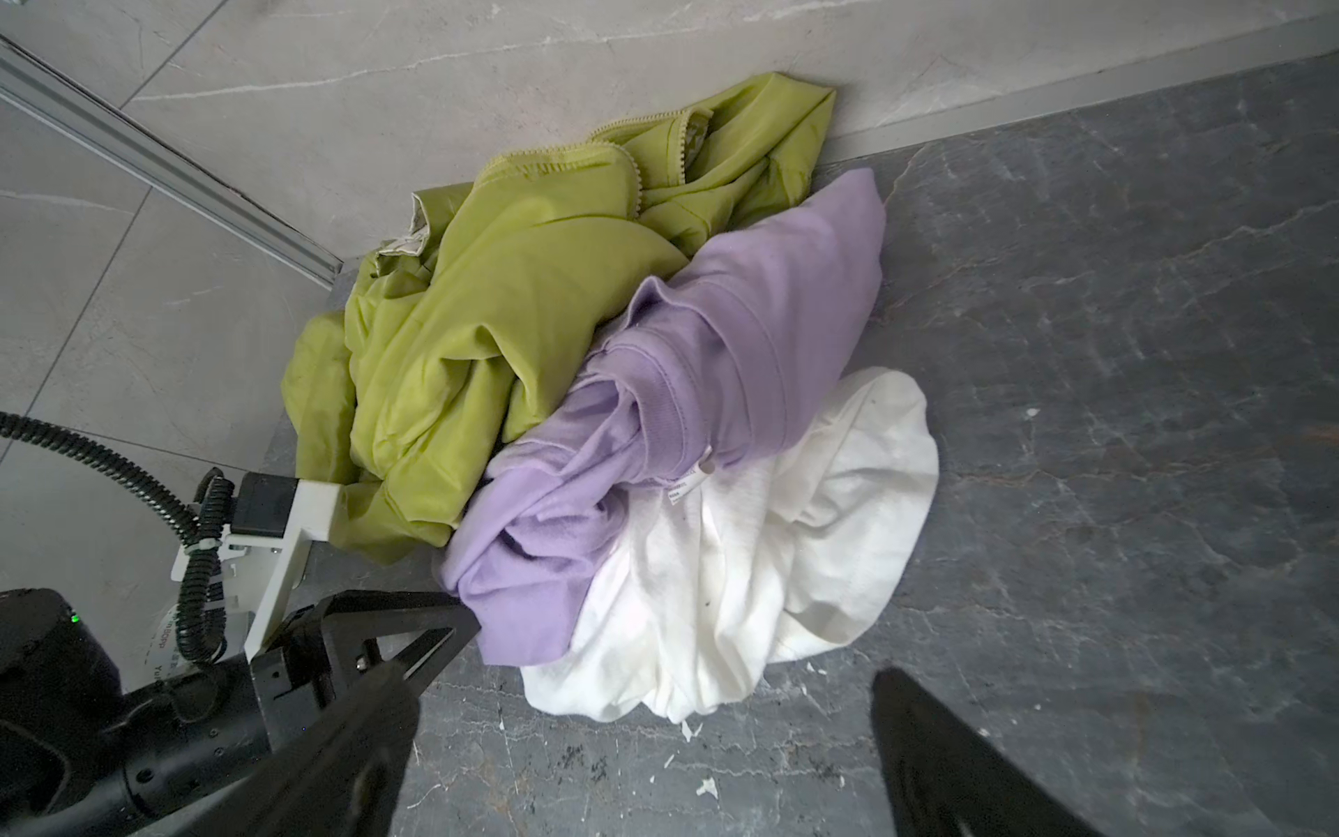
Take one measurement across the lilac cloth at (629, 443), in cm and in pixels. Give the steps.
Real span ≈ 30.2 cm
Endpoints: (460, 597), (884, 213)
Span in the image = sqrt((884 - 460)^2 + (597 - 213)^2) = 572 px
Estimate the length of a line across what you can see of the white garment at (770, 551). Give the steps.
Real span ≈ 23.3 cm
Endpoints: (524, 684), (937, 462)
Span in the image = sqrt((937 - 524)^2 + (684 - 462)^2) = 469 px
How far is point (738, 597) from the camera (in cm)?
20.9
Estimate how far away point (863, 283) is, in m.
0.225
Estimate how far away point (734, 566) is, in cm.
21.1
